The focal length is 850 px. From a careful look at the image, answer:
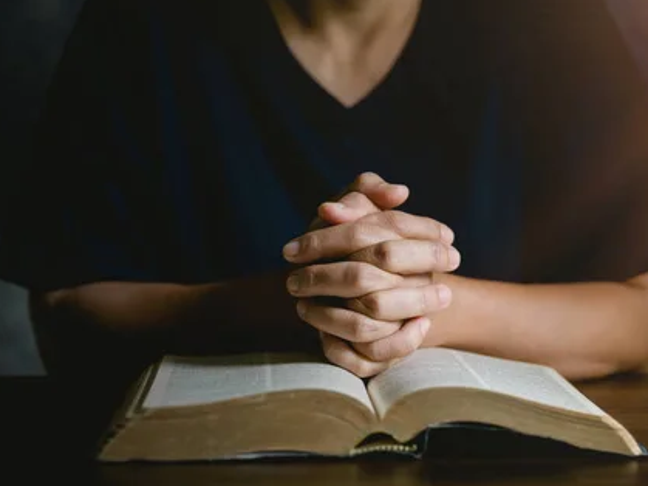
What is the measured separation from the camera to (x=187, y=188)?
1.28 m

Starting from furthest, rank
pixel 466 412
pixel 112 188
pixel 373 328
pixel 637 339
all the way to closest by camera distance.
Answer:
1. pixel 112 188
2. pixel 637 339
3. pixel 373 328
4. pixel 466 412

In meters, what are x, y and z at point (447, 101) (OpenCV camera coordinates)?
(0.19, -0.21, 1.28)

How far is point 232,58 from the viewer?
1259mm

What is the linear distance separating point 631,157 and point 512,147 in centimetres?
18

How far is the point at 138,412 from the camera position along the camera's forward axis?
1.97ft

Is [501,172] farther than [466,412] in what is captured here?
Yes

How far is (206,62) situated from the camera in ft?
4.11

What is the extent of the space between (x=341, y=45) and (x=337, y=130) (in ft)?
0.45

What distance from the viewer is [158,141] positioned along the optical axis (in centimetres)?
126

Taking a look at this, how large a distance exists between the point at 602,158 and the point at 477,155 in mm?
187

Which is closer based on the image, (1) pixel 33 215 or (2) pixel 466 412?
(2) pixel 466 412

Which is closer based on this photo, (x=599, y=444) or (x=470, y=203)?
(x=599, y=444)

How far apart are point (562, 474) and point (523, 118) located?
809 mm

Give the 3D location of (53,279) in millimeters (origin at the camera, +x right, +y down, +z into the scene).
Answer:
(-346, 47, 1110)

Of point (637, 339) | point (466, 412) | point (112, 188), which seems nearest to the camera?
point (466, 412)

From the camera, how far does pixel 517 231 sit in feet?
4.28

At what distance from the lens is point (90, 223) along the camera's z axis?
3.83ft

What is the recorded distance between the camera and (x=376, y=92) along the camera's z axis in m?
1.26

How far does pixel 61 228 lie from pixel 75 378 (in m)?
0.27

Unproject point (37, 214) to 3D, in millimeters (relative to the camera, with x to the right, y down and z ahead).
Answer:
(-387, -39, 1175)

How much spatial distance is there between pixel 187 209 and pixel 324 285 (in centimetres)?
55

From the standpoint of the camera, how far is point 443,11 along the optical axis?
1.30 meters
